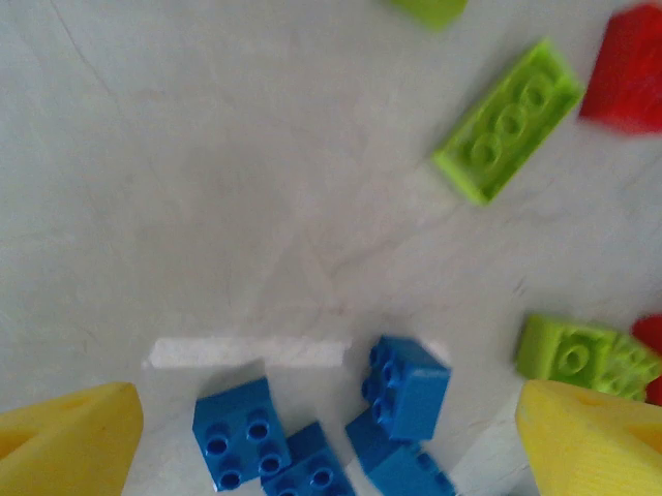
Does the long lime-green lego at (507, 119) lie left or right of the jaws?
right
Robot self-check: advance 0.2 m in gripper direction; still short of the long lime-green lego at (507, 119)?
no
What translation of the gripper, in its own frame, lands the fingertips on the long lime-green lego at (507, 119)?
right by 0.075 m, then up by 0.047 m, then forward by 0.107 m
